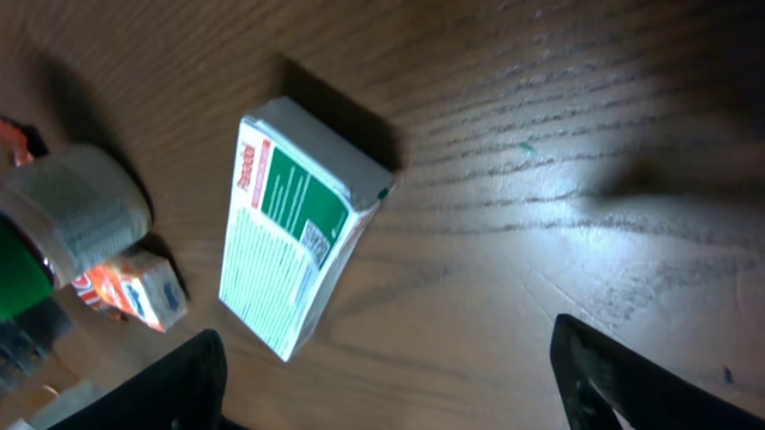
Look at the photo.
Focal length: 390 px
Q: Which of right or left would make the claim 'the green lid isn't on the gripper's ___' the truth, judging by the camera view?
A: right
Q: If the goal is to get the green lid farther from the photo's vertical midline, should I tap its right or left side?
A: right
